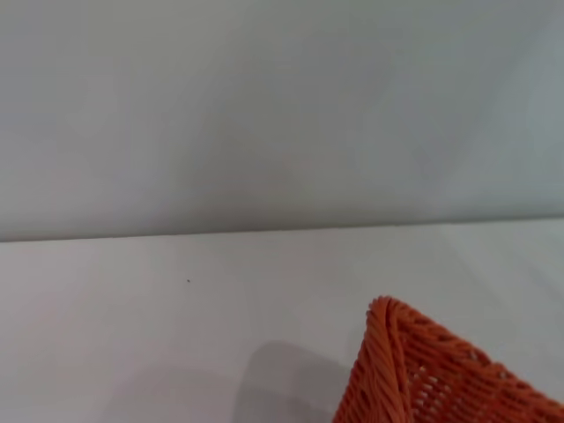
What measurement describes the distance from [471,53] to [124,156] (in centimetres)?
28.7

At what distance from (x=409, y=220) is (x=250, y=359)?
260 mm

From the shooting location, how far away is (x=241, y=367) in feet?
1.287

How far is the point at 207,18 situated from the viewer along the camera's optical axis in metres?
0.352

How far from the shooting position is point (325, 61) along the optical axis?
0.400m

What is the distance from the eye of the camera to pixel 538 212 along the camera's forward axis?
2.115 ft

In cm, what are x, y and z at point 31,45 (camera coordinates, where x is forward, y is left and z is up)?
(33.7, 15.2, 10.5)

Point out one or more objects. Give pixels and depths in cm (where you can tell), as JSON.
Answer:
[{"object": "orange basket", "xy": [441, 371]}, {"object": "grey wall", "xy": [282, 106], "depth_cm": 41.4}]

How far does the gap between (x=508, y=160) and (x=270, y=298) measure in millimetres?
287

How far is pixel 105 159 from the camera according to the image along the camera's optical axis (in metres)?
0.405

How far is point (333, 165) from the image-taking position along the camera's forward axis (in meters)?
0.478

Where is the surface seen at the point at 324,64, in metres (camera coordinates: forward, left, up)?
(0.401, -0.036, 0.111)

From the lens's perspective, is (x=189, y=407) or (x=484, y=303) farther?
(x=484, y=303)

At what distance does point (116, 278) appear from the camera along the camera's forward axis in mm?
417

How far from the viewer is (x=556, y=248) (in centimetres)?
62.6

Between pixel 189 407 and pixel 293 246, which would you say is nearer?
pixel 189 407

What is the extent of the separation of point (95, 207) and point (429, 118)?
11.51 inches

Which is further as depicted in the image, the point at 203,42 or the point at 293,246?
the point at 293,246
